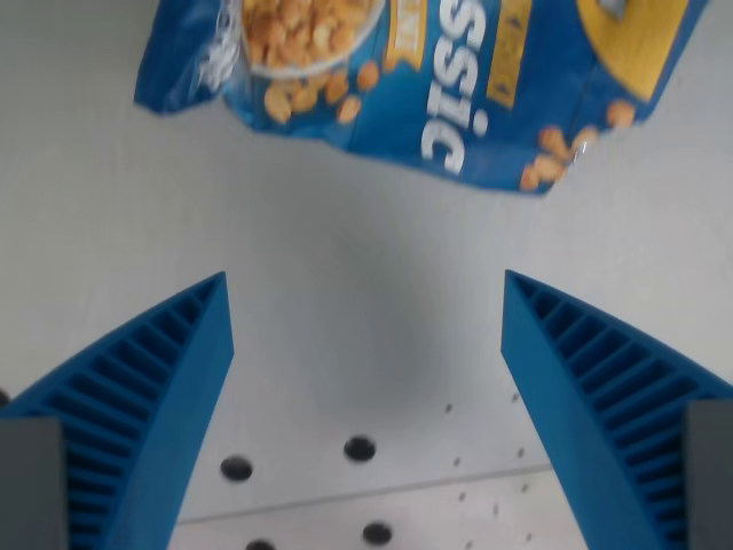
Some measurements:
Point (116, 273) and point (375, 41): which is further from the camera? -> point (116, 273)
which is deeper point (668, 56) or point (75, 266) -> point (75, 266)
From the camera's point of view, is point (308, 329) more than 50 cm away? -> nope
